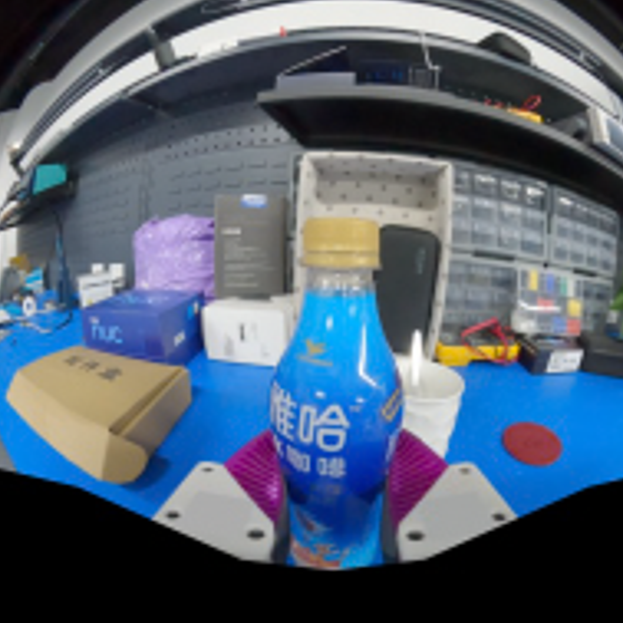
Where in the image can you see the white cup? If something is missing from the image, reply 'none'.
(430, 400)

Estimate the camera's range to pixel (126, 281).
Roughly 902 millimetres from the viewpoint.

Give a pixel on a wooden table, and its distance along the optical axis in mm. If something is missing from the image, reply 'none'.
none

